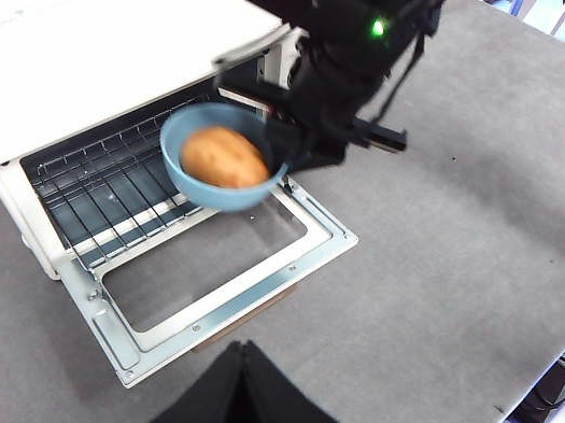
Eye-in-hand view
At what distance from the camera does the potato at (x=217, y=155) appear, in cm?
It's roughly 46.8 cm from the lens.
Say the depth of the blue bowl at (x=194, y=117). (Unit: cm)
It's about 50.6 cm away.
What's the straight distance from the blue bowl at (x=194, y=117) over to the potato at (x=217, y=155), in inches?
roughly 2.6 in
